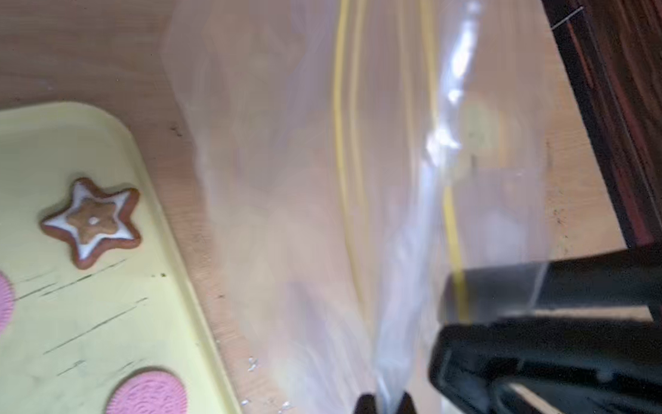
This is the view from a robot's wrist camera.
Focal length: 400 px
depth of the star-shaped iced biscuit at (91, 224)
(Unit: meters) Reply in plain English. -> In camera coordinates, the star-shaped iced biscuit at (91, 224) has a depth of 0.263 m.
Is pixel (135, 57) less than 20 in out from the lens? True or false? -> true
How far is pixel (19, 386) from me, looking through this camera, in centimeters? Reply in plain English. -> In this image, the depth of pixel (19, 386) is roughly 24.0 cm.
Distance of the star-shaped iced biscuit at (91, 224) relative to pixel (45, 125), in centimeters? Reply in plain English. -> Pixel (45, 125) and the star-shaped iced biscuit at (91, 224) are 6.6 cm apart.
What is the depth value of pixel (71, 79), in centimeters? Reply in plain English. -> Pixel (71, 79) appears at a camera distance of 28.4 cm.
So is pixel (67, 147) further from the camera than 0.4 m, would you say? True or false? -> false
